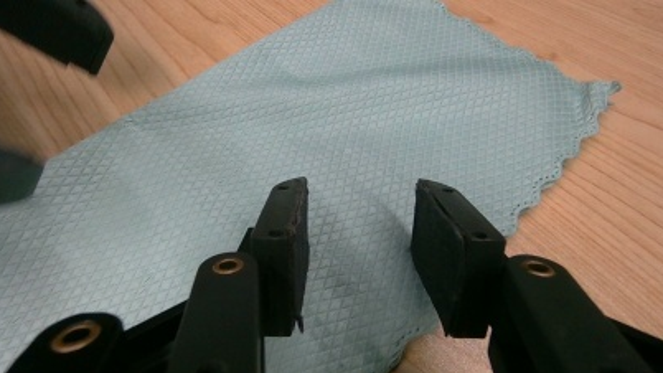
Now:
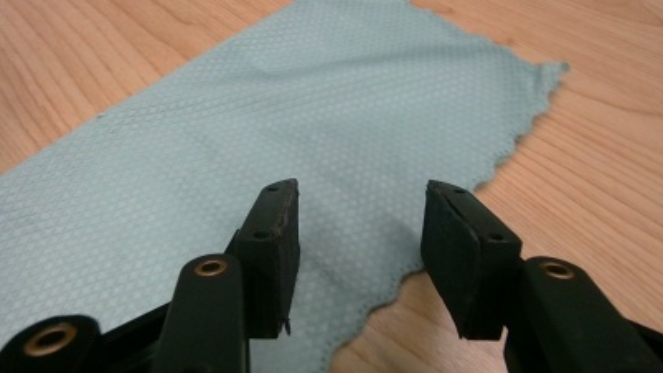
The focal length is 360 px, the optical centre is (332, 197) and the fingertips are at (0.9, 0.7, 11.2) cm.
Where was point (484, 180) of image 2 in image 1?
[527, 206]
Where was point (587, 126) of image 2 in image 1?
[638, 152]
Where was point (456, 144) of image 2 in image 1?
[498, 165]
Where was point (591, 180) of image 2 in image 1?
[642, 212]
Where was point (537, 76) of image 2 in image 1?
[585, 96]
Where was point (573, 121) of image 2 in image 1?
[622, 146]
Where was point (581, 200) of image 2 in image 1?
[631, 233]
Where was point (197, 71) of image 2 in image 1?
[225, 74]
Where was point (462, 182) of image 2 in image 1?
[504, 205]
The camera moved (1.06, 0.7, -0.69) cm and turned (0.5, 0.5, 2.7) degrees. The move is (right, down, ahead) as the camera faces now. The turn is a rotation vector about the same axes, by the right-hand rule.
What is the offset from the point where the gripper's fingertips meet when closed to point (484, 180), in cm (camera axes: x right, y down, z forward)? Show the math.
In image 1: (527, 206)
Lens distortion: small
Without the rotation = (527, 206) rotated by (-0.5, -0.5, -2.7) degrees = (523, 200)
Parallax in x = 523 - 484 = 39 px
Pixels from centre = 523 - 332 = 191 px
Depth = (focal length × move right - pixels from centre × move ahead) / parallax = (360 × 1.06 - 191 × (-0.69)) / 39 = (381.6 - (-131.79)) / 39 = 513.39 / 39 = 13.2 cm
Right of the camera = (x - centre x) × depth / focal length = (484 - 332) × 13.2 / 360 = 5.6 cm
Down from the camera = (y - centre y) × depth / focal length = (180 - 197) × 13.2 / 360 = -0.6 cm
Offset = (right, down, depth) - fingertips = (5.6, -0.6, 13.2) - (0.9, 0.7, 11.2) = (4.7, -1.3, 2.0) cm
Would closing now pinch that exact spot? no
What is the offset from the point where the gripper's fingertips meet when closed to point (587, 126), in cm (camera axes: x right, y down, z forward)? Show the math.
In image 1: (638, 152)
Lens distortion: small
Without the rotation = (638, 152) rotated by (-0.5, -0.5, -2.7) degrees = (630, 141)
Parallax in x = 630 - 587 = 43 px
Pixels from centre = 630 - 332 = 298 px
Depth = (focal length × move right - pixels from centre × move ahead) / parallax = (360 × 1.06 - 298 × (-0.69)) / 43 = (381.6 - (-205.62)) / 43 = 587.22 / 43 = 13.7 cm
Right of the camera = (x - centre x) × depth / focal length = (587 - 332) × 13.7 / 360 = 9.7 cm
Down from the camera = (y - centre y) × depth / focal length = (126 - 197) × 13.7 / 360 = -2.7 cm
Offset = (right, down, depth) - fingertips = (9.7, -2.7, 13.7) - (0.9, 0.7, 11.2) = (8.8, -3.4, 2.5) cm
Would closing now pinch that exact spot? no
